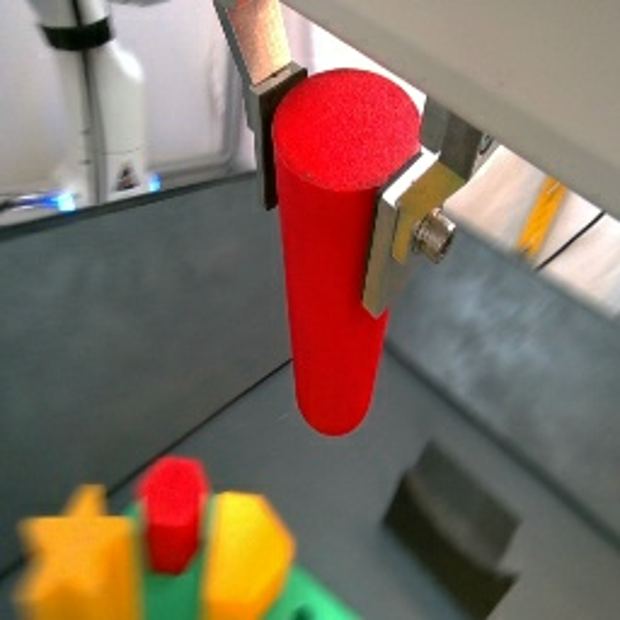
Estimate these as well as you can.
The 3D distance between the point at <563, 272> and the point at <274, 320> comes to 504 mm.
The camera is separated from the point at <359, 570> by 392 mm.
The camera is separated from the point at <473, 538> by 436 mm.
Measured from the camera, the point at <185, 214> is 470 mm away.
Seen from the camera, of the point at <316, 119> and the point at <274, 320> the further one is the point at <274, 320>.
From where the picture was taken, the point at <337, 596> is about 371 mm away.
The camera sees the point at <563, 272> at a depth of 650 mm.
